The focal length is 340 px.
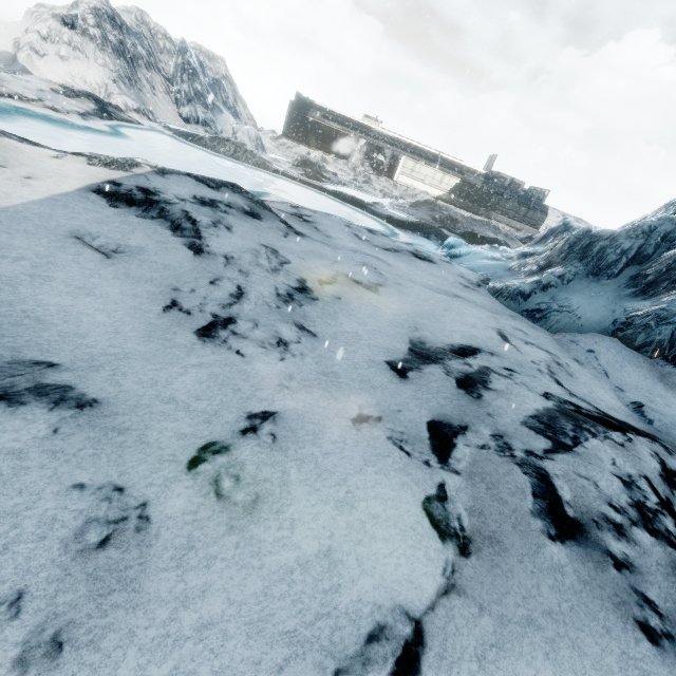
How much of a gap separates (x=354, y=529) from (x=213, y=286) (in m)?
4.07

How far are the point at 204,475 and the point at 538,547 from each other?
2936 millimetres

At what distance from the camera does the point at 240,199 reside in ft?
29.8

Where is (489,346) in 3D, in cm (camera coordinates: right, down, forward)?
(318, 19, 709)

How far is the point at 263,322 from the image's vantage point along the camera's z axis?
4.84 m

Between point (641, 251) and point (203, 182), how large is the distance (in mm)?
13473

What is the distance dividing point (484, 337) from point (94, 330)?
7113 mm

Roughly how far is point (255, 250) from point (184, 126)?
23.2 m

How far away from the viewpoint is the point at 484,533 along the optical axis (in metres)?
2.96

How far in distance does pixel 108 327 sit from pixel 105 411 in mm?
1475

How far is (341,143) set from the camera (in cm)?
3875

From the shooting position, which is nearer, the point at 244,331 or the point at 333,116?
the point at 244,331

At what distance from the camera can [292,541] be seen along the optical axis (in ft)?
7.91

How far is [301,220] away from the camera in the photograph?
11734 mm

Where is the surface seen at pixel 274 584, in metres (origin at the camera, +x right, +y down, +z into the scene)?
(-0.41, 1.57, 2.15)

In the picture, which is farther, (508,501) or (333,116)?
(333,116)

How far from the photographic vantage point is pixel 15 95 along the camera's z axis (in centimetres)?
1286

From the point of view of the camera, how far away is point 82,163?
720 centimetres

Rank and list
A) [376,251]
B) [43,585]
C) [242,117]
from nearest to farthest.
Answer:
[43,585]
[376,251]
[242,117]

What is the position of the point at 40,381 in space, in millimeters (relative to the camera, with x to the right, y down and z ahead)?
(-2538, 374, 2885)

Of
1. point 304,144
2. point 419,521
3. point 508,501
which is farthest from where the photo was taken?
point 304,144

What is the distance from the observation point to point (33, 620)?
1.65m

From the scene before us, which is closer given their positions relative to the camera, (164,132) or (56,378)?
(56,378)
